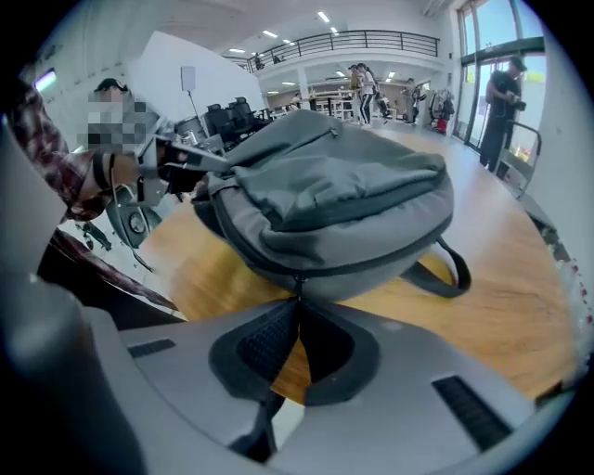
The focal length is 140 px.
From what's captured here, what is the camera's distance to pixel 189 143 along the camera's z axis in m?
1.278

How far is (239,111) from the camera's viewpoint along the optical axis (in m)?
2.430

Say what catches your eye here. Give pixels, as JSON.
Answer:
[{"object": "dark zipper track", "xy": [355, 268]}]
